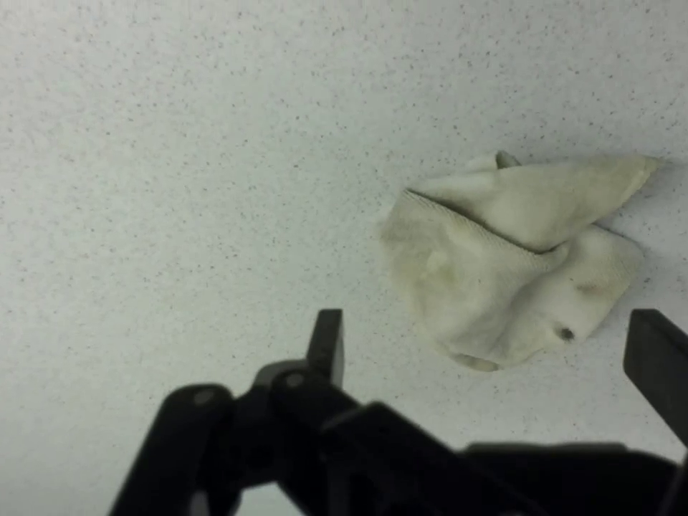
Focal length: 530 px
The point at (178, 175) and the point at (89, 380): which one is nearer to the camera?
The closer one is the point at (178, 175).
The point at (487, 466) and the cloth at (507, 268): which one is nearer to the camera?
The closer one is the point at (487, 466).
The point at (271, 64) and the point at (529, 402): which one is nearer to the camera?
The closer one is the point at (271, 64).
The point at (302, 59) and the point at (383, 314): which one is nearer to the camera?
The closer one is the point at (302, 59).
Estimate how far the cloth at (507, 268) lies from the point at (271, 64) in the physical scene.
Just about 0.198 m.
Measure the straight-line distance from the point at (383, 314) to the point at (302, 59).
Close to 0.184 m.
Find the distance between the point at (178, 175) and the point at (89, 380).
About 0.222 m, straight-line.
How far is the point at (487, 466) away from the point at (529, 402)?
About 0.349 m apart.
